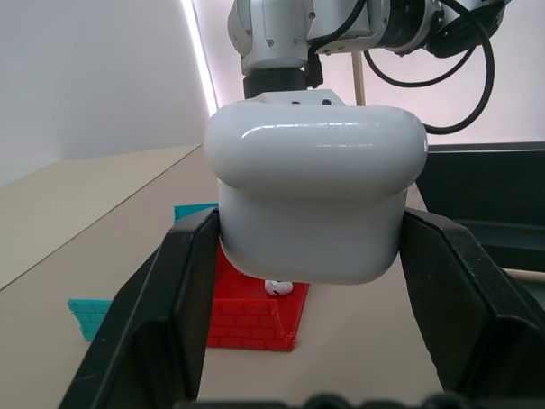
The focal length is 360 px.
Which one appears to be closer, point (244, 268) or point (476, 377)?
point (476, 377)

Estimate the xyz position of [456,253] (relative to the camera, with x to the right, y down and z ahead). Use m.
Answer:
(0.036, 0.010, 0.068)

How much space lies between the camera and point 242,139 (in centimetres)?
7.8

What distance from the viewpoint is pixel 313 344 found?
0.642 feet

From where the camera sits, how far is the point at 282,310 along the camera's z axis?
0.222 metres

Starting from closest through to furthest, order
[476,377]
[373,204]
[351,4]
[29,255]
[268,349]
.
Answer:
[476,377] < [373,204] < [268,349] < [351,4] < [29,255]

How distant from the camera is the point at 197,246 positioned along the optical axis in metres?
0.077

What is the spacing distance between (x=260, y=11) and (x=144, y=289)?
0.225 meters

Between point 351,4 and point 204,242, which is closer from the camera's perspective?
point 204,242

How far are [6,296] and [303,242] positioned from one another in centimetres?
33.2

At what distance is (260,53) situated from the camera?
24.2cm

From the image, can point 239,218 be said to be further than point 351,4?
No

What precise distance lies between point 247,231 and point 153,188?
0.466 m

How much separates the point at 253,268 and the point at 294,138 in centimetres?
4.0

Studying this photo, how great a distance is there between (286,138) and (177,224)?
0.033 meters

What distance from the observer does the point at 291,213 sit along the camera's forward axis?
91 mm

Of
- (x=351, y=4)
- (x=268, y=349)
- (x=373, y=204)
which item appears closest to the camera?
(x=373, y=204)

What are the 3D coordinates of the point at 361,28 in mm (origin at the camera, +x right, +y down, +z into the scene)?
(67, -133, 265)

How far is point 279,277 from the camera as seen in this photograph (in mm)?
99

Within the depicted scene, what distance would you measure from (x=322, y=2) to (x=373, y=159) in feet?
0.721

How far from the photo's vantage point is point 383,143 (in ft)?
0.245

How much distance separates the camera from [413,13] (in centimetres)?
28.2

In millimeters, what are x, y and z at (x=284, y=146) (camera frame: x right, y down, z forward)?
(3, -13, 78)
